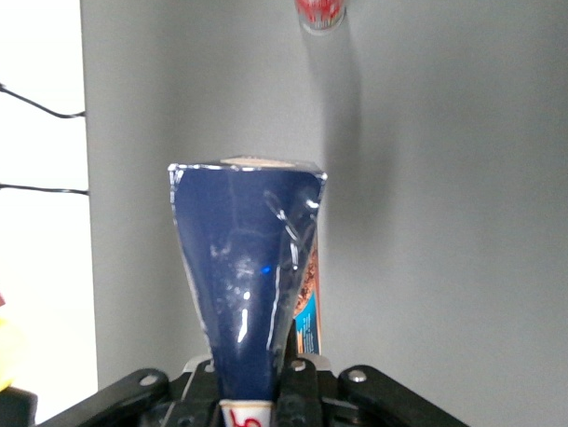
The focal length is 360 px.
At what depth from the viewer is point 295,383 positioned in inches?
4.14

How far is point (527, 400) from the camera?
44.3 cm

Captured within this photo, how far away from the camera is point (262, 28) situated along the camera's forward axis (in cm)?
41.8

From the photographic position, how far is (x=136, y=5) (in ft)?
1.413

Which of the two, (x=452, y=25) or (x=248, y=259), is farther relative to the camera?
(x=452, y=25)

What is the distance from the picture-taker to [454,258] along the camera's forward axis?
1.408ft

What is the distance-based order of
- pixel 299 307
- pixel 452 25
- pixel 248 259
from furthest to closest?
pixel 452 25 > pixel 299 307 > pixel 248 259

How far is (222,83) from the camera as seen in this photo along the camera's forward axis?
431mm

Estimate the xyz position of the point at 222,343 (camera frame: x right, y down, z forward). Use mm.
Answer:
(-18, 38, 106)

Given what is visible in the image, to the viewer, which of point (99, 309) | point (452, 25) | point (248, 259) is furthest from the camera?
point (99, 309)

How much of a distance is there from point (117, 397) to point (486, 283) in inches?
17.32

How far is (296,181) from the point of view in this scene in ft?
0.343

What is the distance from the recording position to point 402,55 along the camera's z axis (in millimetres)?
403

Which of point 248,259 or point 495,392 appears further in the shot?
point 495,392

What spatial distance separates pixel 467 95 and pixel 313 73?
0.577 feet

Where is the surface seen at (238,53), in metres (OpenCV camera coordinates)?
(-0.053, -0.187, 0.424)

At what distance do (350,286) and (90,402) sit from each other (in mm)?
373

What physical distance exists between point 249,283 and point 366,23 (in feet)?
1.288

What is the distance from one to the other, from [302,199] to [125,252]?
0.440 metres

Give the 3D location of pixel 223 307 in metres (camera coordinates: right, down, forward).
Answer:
(-0.018, 0.027, 0.105)

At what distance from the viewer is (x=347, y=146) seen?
16.63 inches

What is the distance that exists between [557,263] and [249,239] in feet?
1.512

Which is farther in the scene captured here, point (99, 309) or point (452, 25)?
point (99, 309)
